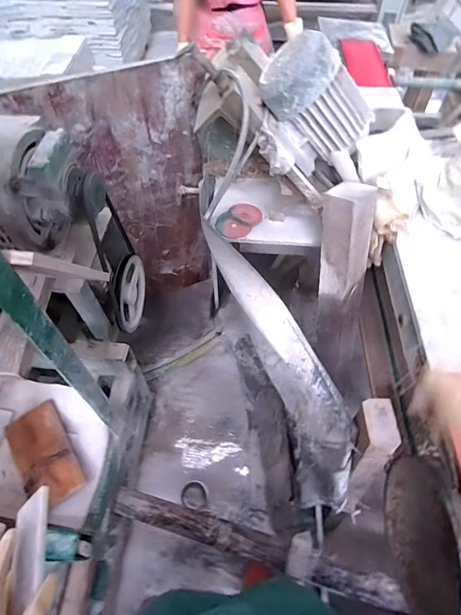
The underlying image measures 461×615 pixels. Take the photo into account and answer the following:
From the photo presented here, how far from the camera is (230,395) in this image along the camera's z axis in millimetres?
1371

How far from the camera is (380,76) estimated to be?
1.25 metres

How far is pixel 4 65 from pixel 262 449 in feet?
4.89

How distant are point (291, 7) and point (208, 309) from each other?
123.4cm

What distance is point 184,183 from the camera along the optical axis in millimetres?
1135

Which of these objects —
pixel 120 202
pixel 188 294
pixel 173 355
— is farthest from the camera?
pixel 188 294

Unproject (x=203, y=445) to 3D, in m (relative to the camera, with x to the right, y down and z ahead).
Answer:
(-0.097, 0.486, 1.284)

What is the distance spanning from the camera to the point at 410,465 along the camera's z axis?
763 millimetres

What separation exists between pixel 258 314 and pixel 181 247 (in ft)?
2.18

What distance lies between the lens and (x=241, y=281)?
34.25 inches

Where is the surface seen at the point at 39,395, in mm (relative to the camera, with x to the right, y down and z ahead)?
(-488, 224, 908)

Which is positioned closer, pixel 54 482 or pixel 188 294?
pixel 54 482

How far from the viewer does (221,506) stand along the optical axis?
118.0 cm

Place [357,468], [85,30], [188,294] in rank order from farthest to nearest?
[85,30]
[188,294]
[357,468]

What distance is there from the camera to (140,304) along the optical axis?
1026 mm

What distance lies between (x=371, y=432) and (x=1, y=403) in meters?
0.84

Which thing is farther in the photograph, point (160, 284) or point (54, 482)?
point (160, 284)

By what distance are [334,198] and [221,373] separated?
0.86 m

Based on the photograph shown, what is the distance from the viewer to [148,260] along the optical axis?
4.577ft

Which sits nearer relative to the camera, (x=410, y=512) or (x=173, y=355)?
(x=410, y=512)

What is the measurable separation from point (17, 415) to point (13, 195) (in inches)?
22.20

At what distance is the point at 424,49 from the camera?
1609 millimetres

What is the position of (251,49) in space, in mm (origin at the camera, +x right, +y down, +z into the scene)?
(49, -617, 834)
